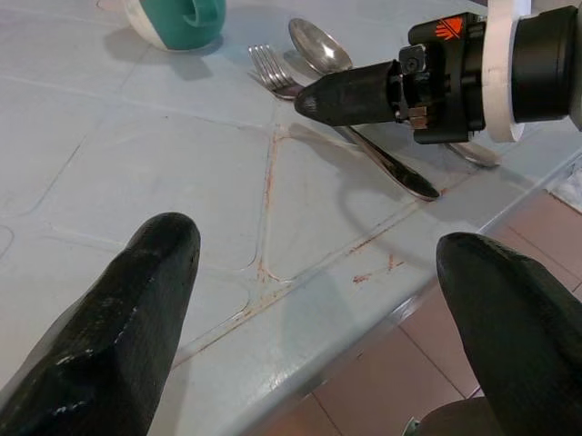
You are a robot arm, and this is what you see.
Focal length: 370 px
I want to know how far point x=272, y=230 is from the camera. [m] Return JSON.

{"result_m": 0.183}

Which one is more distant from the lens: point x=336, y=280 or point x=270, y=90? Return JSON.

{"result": "point x=270, y=90"}

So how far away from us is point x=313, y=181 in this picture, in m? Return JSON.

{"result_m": 0.207}

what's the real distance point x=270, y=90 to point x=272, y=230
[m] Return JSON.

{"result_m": 0.128}

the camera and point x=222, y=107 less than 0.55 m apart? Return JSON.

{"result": true}

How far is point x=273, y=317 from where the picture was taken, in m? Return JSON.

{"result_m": 0.153}

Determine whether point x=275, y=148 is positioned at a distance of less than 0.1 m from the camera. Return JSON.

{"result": false}

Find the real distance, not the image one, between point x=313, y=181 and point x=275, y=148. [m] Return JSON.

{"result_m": 0.034}

